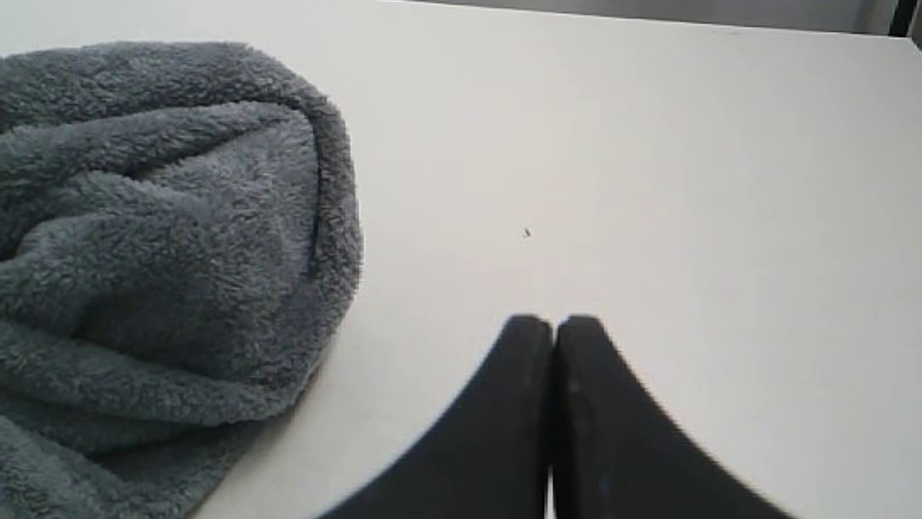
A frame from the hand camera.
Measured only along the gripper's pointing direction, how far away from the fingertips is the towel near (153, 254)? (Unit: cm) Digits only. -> 12.3
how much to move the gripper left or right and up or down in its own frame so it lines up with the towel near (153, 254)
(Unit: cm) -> left 11.3, down 3.1
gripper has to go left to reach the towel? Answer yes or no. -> Yes.
